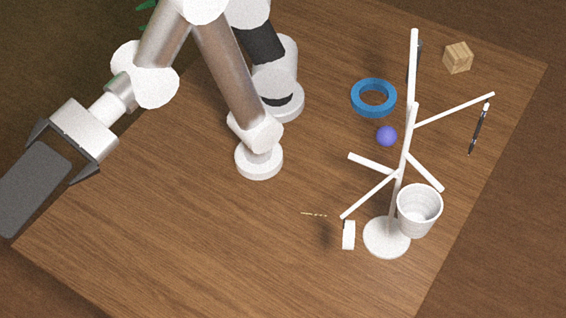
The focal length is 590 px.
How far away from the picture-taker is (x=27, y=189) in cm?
96.8

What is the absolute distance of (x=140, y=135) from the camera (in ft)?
4.829

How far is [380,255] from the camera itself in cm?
124.3

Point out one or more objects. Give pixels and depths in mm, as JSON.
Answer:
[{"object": "pen", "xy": [478, 127], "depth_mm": 998}, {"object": "ball", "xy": [386, 135], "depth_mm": 1385}, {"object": "cup", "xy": [418, 208], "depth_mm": 1029}]

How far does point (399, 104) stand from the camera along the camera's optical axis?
1499 millimetres

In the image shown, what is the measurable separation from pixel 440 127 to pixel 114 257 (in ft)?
2.694

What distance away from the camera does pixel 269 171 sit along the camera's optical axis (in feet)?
4.458

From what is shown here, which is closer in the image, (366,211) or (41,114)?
(366,211)

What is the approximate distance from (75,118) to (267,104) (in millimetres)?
568

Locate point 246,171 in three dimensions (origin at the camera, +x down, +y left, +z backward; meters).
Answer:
(0.029, 0.084, -1.359)

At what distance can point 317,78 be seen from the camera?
1.561 meters

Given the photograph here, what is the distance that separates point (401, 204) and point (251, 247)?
15.75 inches

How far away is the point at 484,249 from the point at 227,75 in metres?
1.374

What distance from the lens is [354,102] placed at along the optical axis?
147.7cm

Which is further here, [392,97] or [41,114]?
[41,114]

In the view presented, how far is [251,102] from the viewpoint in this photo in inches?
46.49

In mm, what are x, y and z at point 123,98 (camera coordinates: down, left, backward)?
(-105, 273, -1016)
